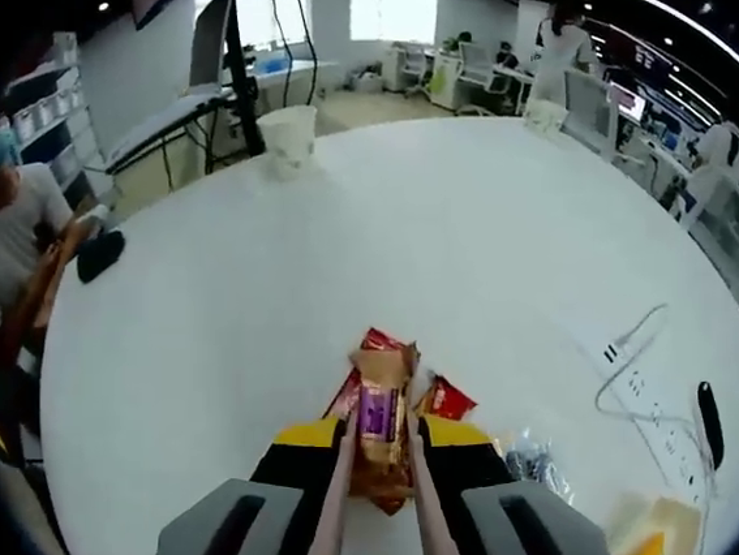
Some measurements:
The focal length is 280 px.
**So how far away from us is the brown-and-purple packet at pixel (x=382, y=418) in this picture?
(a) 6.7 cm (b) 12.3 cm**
(b)

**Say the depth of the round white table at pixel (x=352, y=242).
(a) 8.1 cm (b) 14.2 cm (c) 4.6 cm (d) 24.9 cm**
(d)

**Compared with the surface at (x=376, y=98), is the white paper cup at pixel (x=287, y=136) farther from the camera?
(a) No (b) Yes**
(a)

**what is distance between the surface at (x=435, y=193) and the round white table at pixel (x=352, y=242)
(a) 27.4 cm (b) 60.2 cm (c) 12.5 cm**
(c)

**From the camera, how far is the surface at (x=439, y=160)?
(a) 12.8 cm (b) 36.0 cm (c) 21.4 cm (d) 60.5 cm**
(b)

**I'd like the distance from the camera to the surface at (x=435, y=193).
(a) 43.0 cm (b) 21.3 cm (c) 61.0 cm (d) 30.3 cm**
(d)

